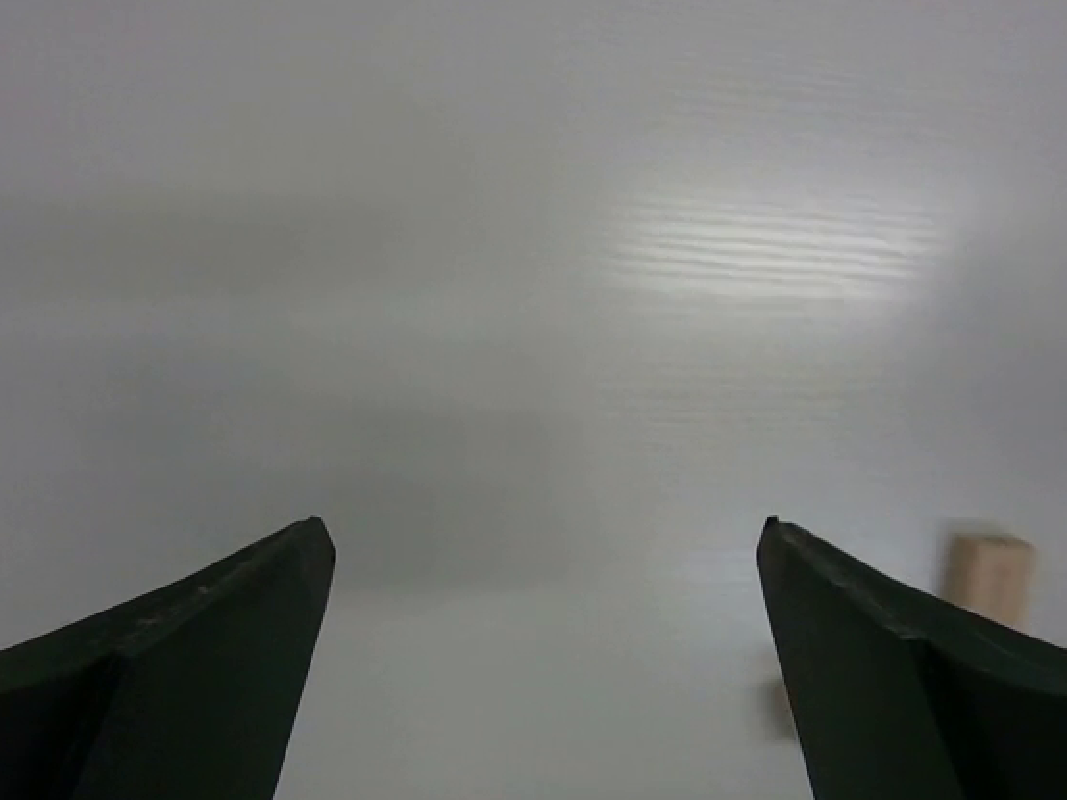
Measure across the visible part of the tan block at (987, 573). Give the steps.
Real span: about 3.8 cm
Endpoints: (938, 565), (1031, 582)
Span in the image = sqrt((1031 - 938)^2 + (582 - 565)^2) = 95 px
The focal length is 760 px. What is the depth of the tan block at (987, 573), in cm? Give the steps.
Depth = focal length * real span / span in the image = 760 * 3.8 / 95 = 30.4 cm
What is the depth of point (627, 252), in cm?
26.3
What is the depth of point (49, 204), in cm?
24.7
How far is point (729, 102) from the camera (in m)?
0.255
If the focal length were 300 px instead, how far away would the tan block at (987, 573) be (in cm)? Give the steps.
Depth = focal length * real span / span in the image = 300 * 3.8 / 95 = 12.0 cm
